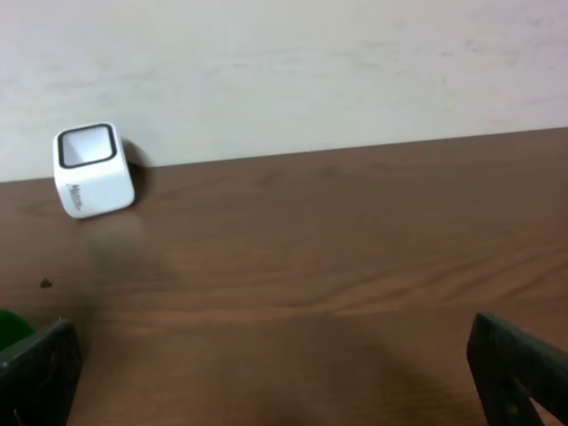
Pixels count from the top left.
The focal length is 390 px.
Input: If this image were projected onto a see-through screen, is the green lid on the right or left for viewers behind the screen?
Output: right
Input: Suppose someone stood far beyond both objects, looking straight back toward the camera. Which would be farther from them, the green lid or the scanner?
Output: the green lid
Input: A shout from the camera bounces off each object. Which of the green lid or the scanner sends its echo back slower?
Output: the scanner
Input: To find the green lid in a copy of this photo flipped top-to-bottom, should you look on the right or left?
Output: left
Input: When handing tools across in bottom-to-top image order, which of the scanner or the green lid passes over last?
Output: the scanner
